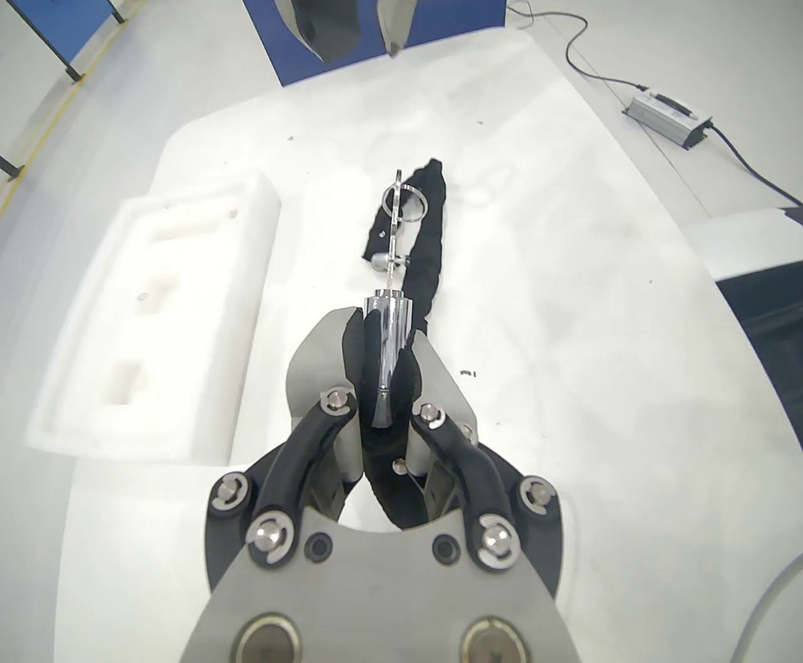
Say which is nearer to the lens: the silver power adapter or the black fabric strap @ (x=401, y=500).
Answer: The black fabric strap.
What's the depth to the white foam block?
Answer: Around 10 in.
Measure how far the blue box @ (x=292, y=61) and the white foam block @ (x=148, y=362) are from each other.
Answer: Around 22 in.
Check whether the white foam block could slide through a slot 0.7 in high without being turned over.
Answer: No.
